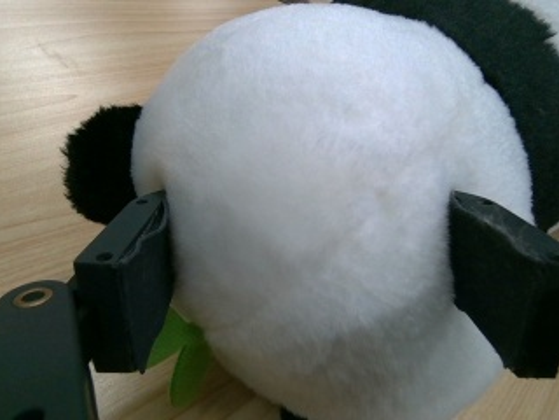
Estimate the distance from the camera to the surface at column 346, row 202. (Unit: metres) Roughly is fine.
0.09 meters

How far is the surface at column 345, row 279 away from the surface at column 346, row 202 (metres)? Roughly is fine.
0.02 meters

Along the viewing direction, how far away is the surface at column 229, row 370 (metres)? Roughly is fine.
0.12 meters

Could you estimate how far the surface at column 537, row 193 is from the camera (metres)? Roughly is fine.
0.11 meters

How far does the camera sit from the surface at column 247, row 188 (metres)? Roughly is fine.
0.09 meters

